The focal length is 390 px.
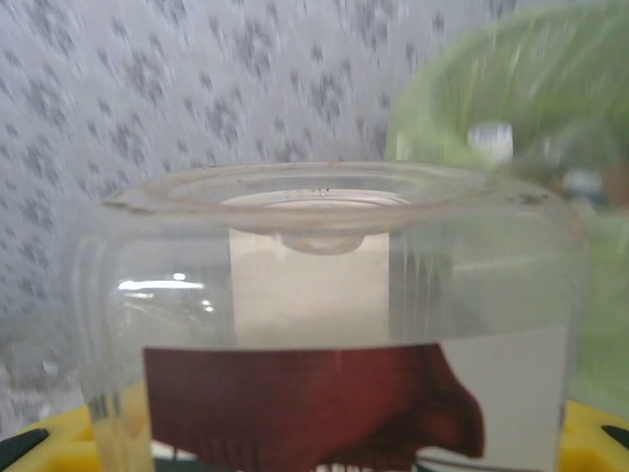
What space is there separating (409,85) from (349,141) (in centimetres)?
18.4

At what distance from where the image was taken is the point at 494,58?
30.2cm

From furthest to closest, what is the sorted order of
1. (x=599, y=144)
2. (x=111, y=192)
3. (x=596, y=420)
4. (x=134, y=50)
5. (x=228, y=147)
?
(x=111, y=192) > (x=228, y=147) > (x=134, y=50) > (x=599, y=144) > (x=596, y=420)

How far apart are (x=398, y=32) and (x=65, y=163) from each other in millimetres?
399

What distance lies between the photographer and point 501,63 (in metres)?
0.306

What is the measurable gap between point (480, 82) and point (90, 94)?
1.238ft

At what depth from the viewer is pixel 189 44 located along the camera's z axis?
1.225 ft

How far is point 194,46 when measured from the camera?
0.375 metres

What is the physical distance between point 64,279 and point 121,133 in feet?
0.983

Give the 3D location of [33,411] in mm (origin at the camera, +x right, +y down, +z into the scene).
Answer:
(-354, 221, 494)

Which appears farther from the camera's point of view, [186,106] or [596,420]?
[186,106]

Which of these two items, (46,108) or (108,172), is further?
(108,172)

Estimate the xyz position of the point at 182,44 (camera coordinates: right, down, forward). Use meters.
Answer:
(-0.126, -0.182, 0.373)

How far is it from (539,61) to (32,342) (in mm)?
724

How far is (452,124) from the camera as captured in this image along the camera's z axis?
0.933ft

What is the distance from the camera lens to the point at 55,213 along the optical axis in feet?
1.691

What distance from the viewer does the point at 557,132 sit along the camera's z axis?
35.5 cm

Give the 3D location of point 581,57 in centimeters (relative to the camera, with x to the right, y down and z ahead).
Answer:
(21.5, -14.4, 31.2)

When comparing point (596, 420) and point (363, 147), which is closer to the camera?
point (596, 420)

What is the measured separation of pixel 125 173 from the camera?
0.474 metres

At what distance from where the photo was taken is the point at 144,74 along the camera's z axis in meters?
0.393

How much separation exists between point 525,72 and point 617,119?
0.097 m

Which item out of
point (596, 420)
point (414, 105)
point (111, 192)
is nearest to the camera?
point (596, 420)
